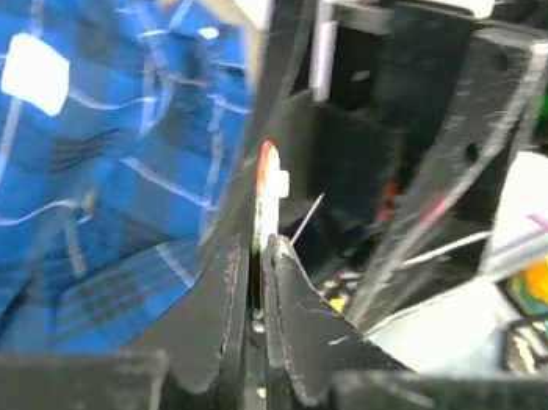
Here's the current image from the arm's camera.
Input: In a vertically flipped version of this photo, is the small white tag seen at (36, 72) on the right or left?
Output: left
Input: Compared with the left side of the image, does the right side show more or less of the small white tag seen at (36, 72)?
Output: less
